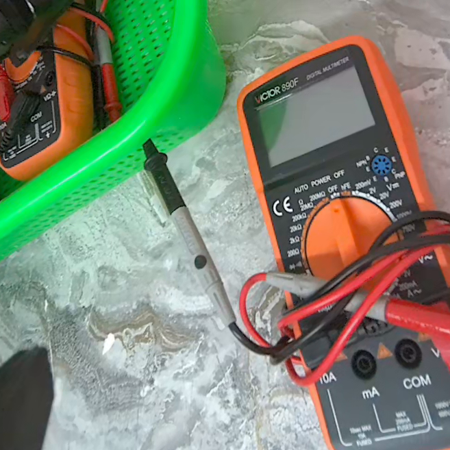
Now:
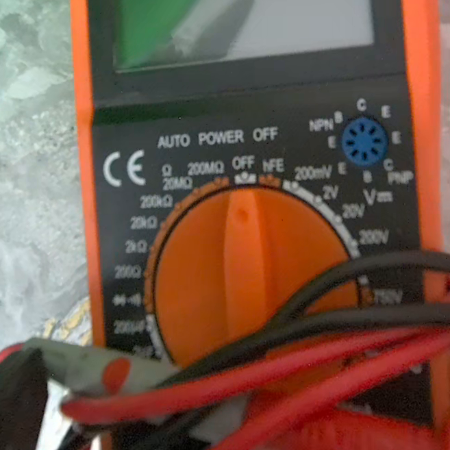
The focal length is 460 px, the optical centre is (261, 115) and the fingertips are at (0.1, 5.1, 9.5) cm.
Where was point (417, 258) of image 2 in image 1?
[418, 215]
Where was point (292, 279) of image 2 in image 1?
[366, 234]
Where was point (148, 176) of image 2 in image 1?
[293, 207]
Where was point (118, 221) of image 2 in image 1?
[284, 230]
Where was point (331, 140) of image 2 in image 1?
[367, 168]
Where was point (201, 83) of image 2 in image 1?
[306, 161]
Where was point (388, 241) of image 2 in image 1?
[402, 204]
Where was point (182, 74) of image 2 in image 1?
[298, 159]
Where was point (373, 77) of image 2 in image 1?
[379, 136]
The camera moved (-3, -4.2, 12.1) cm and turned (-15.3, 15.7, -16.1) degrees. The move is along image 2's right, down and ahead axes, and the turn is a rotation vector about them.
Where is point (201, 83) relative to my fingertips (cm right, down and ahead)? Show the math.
Same point in image 1: (306, 161)
Lens distortion: small, but non-square pixels can throw off triangulation
Depth by eye ≈ 10.0 cm
Right of the camera = (x - centre x) * depth / focal length = (201 - 261) * 10.0 / 460 = -1.3 cm
Down from the camera = (y - centre y) * depth / focal length = (83 - 115) * 10.0 / 460 = -0.7 cm
Offset = (right, down, depth) - fingertips = (-1.3, -0.7, 10.0) - (0.1, 5.1, 9.5) = (-1.4, -5.8, 0.5) cm
Between the fingers? no
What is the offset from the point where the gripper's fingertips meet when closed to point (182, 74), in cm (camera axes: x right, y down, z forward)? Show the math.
Same point in image 1: (298, 159)
Lens distortion: small, but non-square pixels can throw off triangulation
Depth by eye ≈ 10.1 cm
Right of the camera = (x - centre x) * depth / focal length = (182 - 261) * 10.1 / 460 = -1.7 cm
Down from the camera = (y - centre y) * depth / focal length = (74 - 115) * 10.1 / 460 = -0.9 cm
Offset = (right, down, depth) - fingertips = (-1.7, -0.9, 10.1) - (0.1, 5.1, 9.5) = (-1.8, -6.0, 0.6) cm
Between the fingers? no
